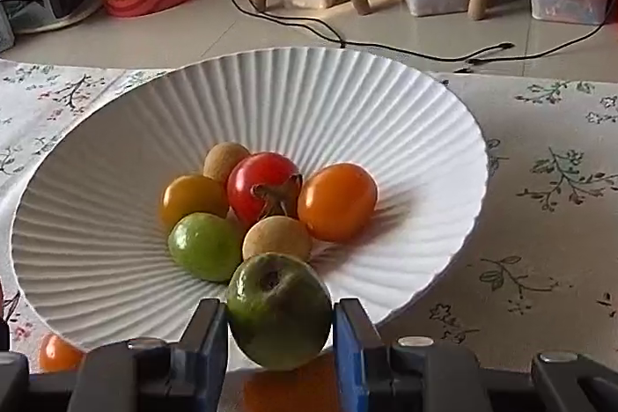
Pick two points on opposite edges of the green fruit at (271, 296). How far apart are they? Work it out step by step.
Physical span ≈ 2.6 cm
Edge pixels: (252, 257), (306, 364)
Span in pixels = √((306 - 252)² + (364 - 257)²) = 120 px
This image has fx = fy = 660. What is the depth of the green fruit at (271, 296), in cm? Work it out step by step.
Distance from the camera = focal length × physical span / span in pixels = 660 × 2.6 / 120 = 14.3 cm
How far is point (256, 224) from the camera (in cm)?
27.8
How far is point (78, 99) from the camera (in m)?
0.451
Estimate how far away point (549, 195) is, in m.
0.289
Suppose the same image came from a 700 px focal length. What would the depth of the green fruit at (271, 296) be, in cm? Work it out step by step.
Distance from the camera = focal length × physical span / span in pixels = 700 × 2.6 / 120 = 15.2 cm
